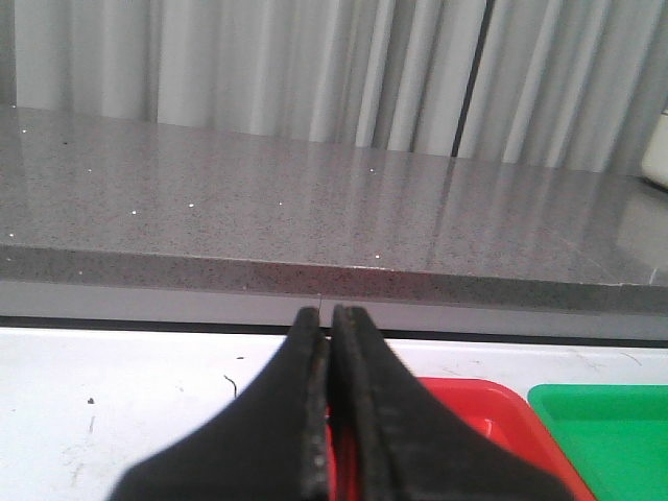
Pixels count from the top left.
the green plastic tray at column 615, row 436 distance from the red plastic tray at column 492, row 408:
13cm.
